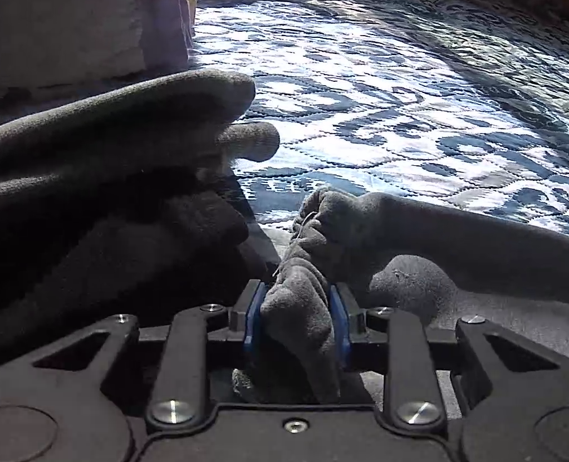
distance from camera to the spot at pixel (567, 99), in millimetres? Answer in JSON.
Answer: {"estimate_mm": 576}
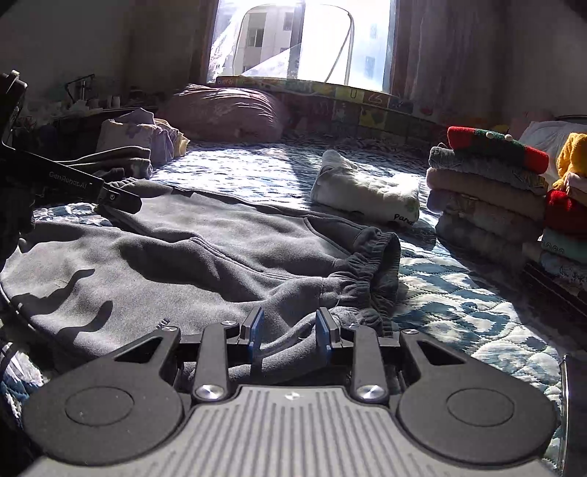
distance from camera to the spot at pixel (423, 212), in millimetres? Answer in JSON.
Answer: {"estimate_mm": 558}
